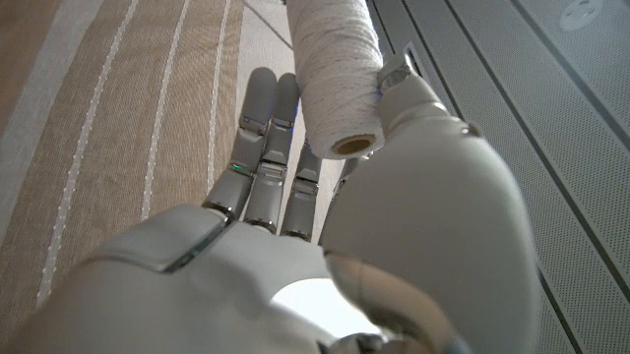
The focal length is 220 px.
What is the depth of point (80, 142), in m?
0.392
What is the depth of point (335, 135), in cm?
10.7
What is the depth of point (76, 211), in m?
0.349
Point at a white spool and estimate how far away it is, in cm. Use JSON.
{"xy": [333, 34], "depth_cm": 11.4}
